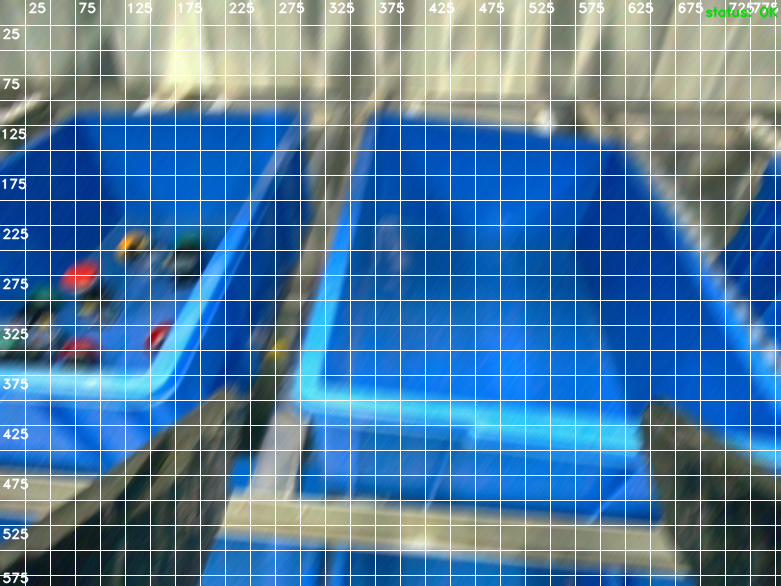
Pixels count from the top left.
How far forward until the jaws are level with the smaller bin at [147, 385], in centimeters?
The approach-axis offset between the TCP and the smaller bin at [147, 385] is 16.2 centimetres.
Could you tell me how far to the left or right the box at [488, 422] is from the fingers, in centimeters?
Relative to the jaws, the side-to-side position of the box at [488, 422] is 5.2 centimetres to the right.
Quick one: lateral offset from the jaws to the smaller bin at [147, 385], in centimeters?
Seen from the wrist camera, the smaller bin at [147, 385] is offset from the fingertips by 16.2 centimetres to the left.
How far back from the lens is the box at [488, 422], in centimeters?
From the viewpoint of this photo, the box at [488, 422] is 30.1 centimetres away.
